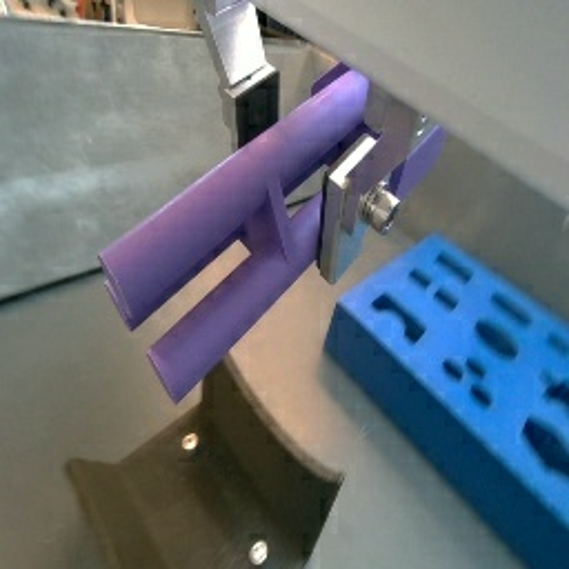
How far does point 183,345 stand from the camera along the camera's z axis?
0.358 feet

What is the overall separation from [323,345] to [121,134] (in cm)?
28.9

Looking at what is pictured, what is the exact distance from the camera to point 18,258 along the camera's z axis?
317 mm

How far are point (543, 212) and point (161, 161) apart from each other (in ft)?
1.629

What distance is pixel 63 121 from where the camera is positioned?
1.173 ft

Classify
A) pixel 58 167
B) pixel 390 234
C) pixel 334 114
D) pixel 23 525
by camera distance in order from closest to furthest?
pixel 334 114 < pixel 23 525 < pixel 58 167 < pixel 390 234

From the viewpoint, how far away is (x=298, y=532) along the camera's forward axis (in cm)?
22.4

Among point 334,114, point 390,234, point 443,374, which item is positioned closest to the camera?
point 334,114

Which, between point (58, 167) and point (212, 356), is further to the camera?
point (58, 167)

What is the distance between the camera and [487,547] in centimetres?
26.4

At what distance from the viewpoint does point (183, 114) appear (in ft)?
1.469

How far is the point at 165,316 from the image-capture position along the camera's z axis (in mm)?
343

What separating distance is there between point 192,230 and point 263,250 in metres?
0.029

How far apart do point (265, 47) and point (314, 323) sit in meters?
0.373

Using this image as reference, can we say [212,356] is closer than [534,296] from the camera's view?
Yes

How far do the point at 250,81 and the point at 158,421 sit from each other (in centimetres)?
21.0

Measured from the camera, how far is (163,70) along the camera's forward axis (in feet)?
1.443

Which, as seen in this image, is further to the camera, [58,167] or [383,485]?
[58,167]

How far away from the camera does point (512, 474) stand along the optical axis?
0.826ft

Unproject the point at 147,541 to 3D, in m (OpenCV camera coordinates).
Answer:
(-0.079, 0.117, 0.208)

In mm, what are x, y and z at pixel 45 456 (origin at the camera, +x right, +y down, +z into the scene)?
(-160, 89, 236)

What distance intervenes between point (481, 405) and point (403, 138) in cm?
25.2

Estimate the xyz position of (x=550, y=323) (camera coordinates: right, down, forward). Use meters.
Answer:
(0.313, 0.034, 0.395)
